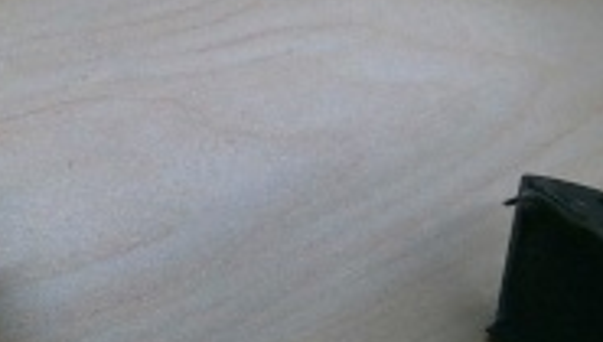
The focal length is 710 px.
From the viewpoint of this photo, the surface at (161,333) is 9.8 centimeters away.
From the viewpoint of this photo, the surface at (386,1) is 13.5 centimeters away.
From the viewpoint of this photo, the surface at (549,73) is 13.2 centimeters away.
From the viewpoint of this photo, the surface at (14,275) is 9.8 centimeters away.
